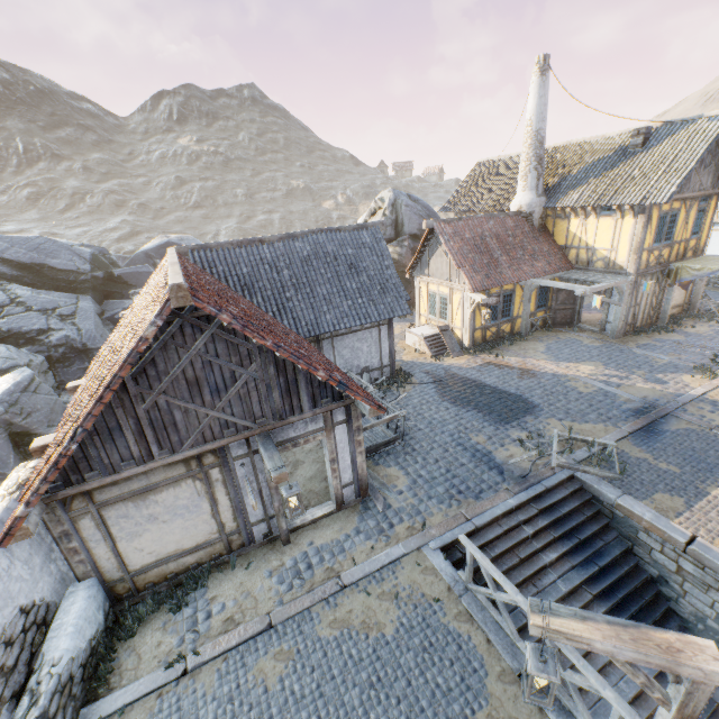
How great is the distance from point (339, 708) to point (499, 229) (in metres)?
18.2

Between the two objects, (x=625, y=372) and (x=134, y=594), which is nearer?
(x=134, y=594)

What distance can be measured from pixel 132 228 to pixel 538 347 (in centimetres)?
5497

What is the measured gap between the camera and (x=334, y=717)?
5.26 meters

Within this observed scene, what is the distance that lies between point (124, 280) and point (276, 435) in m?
21.2

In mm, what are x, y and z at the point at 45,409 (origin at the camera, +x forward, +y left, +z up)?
(12688, 11082, -1764)

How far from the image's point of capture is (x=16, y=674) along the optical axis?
16.8 feet

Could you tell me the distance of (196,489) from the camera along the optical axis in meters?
6.96

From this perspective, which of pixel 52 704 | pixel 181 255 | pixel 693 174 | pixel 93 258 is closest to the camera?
pixel 52 704

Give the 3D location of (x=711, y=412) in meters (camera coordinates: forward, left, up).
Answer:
(11.10, -10.88, -1.65)

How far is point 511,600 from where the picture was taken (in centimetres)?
558

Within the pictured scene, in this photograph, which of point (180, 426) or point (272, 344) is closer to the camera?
point (272, 344)

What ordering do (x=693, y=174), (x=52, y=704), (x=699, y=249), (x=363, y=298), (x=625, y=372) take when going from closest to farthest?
(x=52, y=704) → (x=363, y=298) → (x=625, y=372) → (x=693, y=174) → (x=699, y=249)

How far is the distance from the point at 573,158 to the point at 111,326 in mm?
26890

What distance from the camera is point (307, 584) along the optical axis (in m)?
7.15

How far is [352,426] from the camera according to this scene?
813 centimetres

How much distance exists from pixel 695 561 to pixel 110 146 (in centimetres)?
10612

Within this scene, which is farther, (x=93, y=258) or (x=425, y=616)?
(x=93, y=258)

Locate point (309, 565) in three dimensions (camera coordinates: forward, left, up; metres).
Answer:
(7.52, 1.05, -4.31)

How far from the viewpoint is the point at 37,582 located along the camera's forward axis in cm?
587

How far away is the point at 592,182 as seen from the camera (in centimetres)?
1659

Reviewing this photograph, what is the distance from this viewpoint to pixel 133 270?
75.5 ft

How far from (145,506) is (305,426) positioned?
3.22 meters
